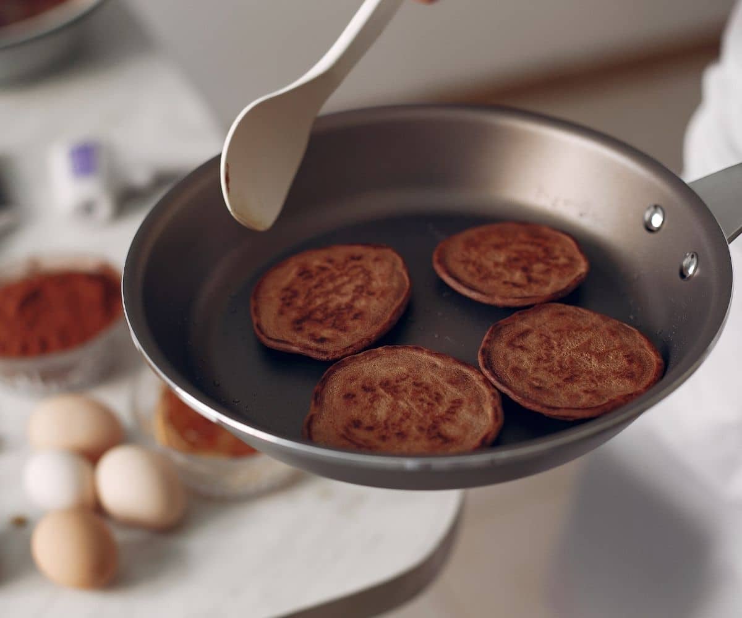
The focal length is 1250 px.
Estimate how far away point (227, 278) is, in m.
0.65
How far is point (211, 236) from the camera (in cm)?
63.6
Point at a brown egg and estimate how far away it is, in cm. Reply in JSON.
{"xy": [74, 426], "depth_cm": 77.3}
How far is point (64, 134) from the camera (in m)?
1.02
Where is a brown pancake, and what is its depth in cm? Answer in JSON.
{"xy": [404, 403], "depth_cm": 56.9}
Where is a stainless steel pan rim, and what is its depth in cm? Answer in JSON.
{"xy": [416, 461], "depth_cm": 48.4}
